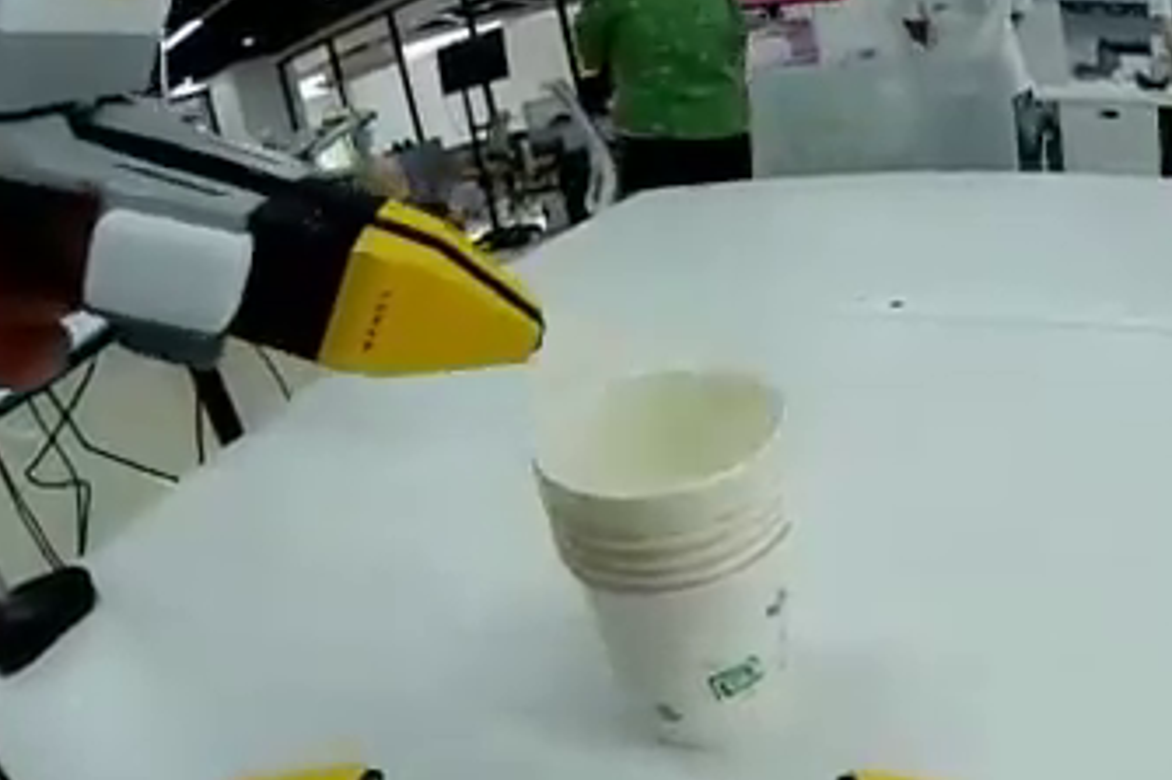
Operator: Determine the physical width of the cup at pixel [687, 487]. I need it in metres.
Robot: approximately 0.065 meters
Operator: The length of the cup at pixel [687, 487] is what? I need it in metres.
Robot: approximately 0.125 meters
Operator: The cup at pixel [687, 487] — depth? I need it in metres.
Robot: approximately 0.184 meters
